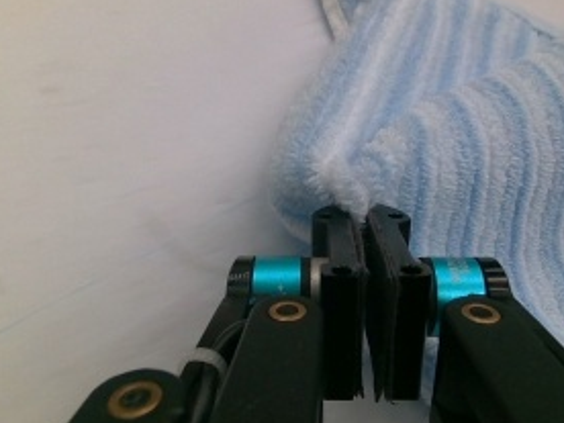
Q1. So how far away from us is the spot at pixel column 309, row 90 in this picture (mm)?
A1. Its depth is about 168mm.

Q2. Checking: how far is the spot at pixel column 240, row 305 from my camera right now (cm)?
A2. The spot at pixel column 240, row 305 sits about 8.0cm away.

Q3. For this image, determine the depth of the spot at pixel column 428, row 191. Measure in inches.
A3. Roughly 4.9in.

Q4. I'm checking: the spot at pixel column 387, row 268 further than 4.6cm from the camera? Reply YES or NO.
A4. YES

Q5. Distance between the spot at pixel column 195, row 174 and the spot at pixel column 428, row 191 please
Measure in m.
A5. About 0.074m, straight-line.

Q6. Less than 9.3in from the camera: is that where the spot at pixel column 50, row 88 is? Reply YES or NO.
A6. YES

